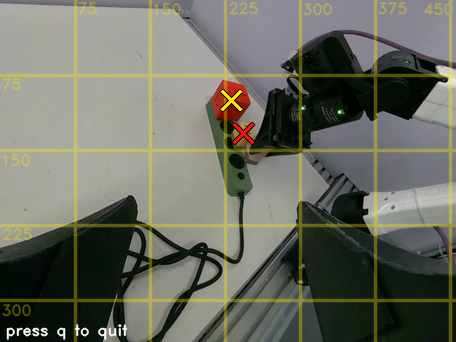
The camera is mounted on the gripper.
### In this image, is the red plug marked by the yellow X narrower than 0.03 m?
no

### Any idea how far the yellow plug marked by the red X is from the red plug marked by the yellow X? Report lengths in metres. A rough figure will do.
about 0.08 m

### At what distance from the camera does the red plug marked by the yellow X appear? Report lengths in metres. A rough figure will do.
about 0.57 m

